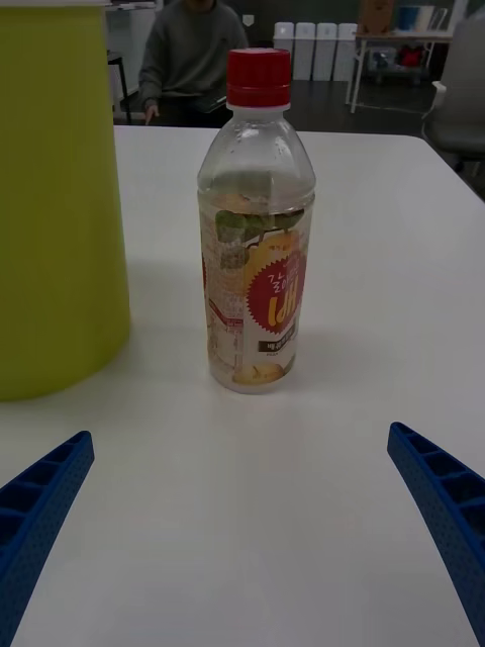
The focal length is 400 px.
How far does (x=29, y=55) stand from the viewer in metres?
0.173

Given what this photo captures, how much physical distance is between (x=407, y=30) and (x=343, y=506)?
14.765 ft

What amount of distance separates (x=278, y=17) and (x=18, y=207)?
544.7cm

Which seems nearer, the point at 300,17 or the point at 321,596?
the point at 321,596

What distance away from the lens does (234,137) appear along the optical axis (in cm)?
19.8

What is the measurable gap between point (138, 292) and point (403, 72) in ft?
17.314

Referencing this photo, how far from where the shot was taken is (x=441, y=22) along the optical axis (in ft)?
11.339

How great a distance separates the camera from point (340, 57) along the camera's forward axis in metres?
4.518

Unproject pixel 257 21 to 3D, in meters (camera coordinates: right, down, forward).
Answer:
(0.213, -3.459, 4.448)

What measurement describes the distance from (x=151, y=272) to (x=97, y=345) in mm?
142

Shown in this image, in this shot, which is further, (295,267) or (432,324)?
(432,324)

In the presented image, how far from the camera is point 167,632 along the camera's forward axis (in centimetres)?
17.8

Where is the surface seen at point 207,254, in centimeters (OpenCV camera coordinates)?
(-1.8, -4.3, 23.8)

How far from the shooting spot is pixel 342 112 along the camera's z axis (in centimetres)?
390.3

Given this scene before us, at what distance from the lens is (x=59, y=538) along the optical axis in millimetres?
211

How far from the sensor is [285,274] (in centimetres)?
23.0

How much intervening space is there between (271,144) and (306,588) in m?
0.219

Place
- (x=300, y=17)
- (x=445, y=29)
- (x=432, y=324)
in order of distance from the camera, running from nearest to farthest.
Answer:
(x=432, y=324), (x=445, y=29), (x=300, y=17)

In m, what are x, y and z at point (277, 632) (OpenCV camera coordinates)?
(0.018, 0.138, 0.177)

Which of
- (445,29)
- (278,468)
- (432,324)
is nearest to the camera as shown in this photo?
(278,468)

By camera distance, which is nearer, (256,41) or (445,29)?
(445,29)

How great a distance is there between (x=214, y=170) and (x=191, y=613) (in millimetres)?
216

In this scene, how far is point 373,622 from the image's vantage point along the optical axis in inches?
7.11
